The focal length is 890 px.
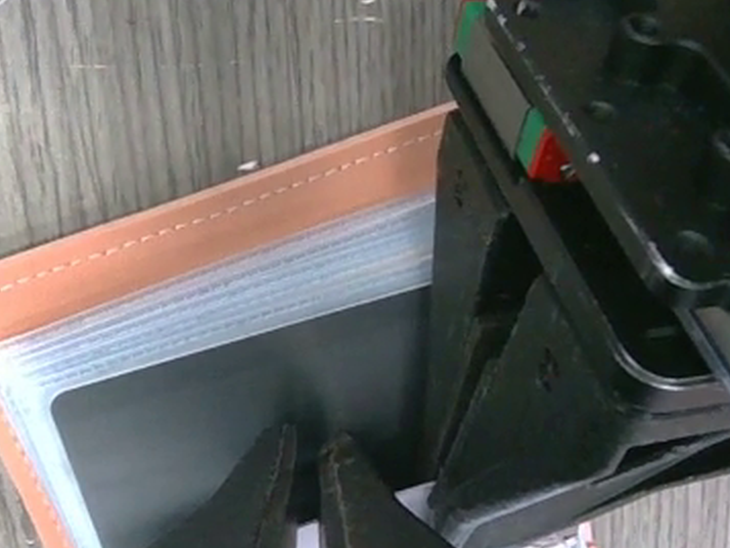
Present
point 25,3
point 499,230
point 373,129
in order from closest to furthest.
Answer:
1. point 499,230
2. point 25,3
3. point 373,129

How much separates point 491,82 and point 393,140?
0.132 feet

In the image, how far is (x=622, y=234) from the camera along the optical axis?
0.09m

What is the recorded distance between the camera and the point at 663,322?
9.1 centimetres

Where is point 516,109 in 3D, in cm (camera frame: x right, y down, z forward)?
(1.8, -2.0, 10.9)

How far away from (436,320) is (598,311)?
0.159 feet

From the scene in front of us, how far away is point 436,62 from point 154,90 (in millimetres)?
50

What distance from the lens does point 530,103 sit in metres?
0.10

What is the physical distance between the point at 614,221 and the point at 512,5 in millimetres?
36

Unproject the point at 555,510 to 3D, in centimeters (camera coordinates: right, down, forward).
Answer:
(3.1, 3.8, 14.2)

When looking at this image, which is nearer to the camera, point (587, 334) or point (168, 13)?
point (587, 334)

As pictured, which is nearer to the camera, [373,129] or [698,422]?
[698,422]

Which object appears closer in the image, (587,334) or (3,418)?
(587,334)

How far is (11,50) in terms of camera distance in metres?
0.14

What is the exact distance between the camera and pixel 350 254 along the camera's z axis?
0.15m

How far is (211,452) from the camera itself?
146 mm

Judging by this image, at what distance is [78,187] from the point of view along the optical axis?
14.6 cm

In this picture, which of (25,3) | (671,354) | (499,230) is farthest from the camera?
(25,3)

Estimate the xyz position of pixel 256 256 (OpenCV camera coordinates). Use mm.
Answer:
(-18, -3, 147)

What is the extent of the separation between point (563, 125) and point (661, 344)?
25 mm

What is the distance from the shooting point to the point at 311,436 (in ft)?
0.49

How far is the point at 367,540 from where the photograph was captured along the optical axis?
3.61 inches

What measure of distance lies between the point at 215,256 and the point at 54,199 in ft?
0.09
